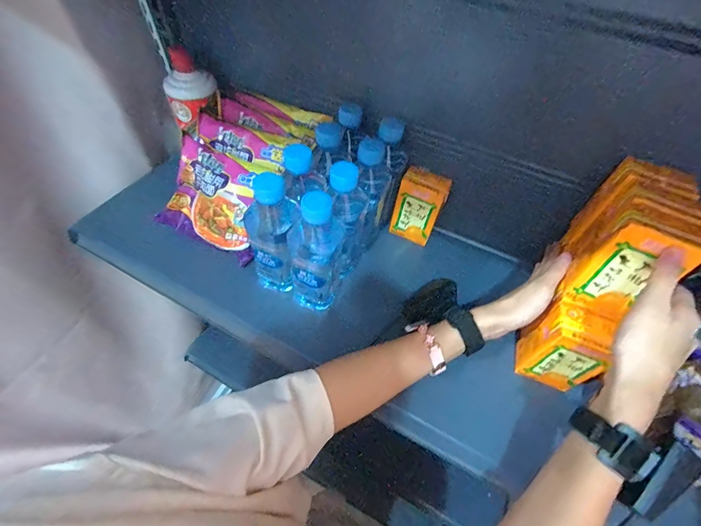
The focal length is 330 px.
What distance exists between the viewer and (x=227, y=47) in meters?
0.454

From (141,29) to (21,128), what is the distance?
197 mm

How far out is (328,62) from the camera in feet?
1.499

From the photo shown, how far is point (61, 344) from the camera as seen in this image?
22.83 inches

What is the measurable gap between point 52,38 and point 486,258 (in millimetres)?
611

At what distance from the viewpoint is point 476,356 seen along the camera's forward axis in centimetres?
43.3

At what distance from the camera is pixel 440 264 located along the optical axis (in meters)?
0.562

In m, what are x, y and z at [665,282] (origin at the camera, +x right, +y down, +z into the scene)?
(0.267, 0.017, 0.279)

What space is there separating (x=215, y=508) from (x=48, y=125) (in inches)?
20.23

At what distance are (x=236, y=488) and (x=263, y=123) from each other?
1.573 feet

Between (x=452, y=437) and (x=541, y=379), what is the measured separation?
0.133 meters

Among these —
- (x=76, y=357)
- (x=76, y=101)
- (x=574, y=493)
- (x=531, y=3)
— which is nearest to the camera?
(x=574, y=493)

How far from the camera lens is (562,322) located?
34.8cm

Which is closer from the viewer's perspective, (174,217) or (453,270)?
(174,217)

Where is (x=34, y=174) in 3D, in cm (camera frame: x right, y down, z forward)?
(-46.8, -13.1, 48.8)

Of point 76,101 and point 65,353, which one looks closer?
point 76,101

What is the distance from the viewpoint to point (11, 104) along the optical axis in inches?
14.80

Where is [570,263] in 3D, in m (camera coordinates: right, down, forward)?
(0.248, 0.001, 0.371)

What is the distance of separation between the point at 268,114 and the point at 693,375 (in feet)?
1.925

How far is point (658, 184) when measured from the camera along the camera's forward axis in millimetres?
330

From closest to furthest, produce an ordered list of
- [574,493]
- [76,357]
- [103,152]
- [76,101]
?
[574,493]
[76,101]
[103,152]
[76,357]

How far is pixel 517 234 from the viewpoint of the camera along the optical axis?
519 millimetres

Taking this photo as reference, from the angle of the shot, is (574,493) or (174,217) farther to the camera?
(174,217)
